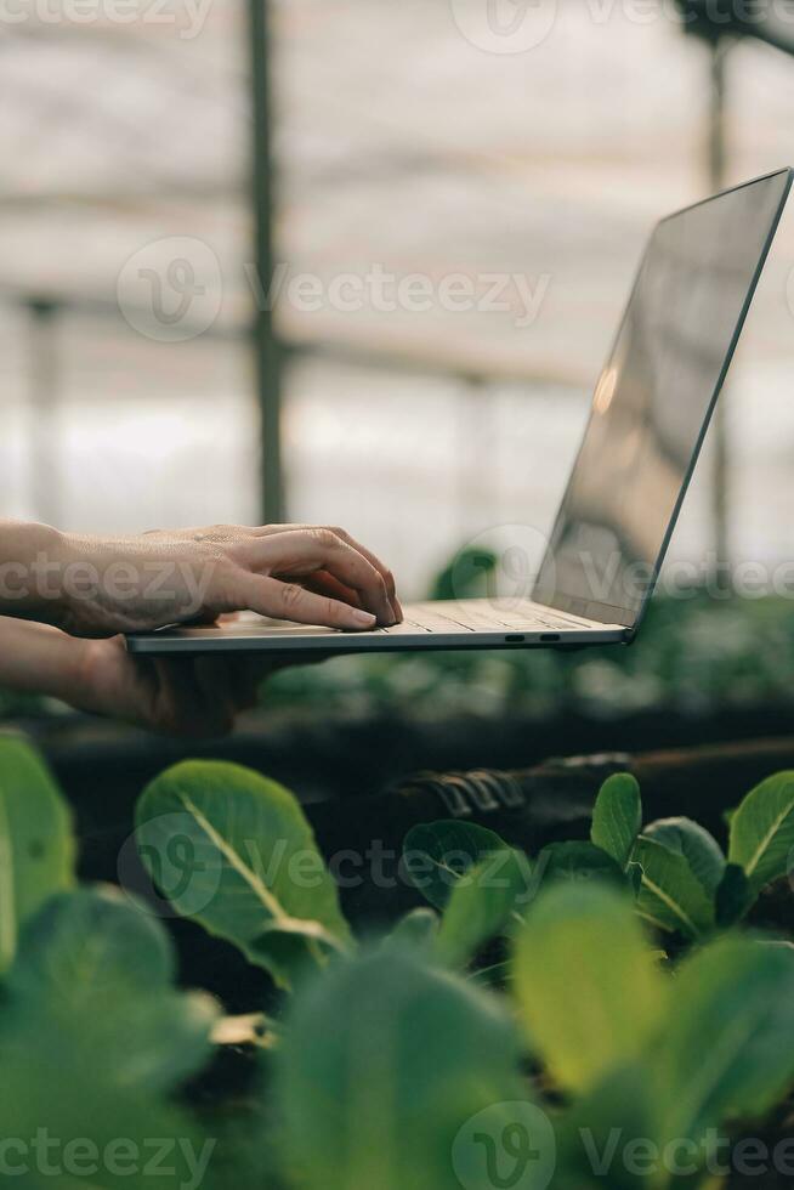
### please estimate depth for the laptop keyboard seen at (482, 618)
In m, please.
0.839 m

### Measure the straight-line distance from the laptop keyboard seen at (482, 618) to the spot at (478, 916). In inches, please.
10.7 in

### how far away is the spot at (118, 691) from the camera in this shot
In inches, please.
35.5 in

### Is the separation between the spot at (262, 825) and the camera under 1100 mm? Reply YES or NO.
YES

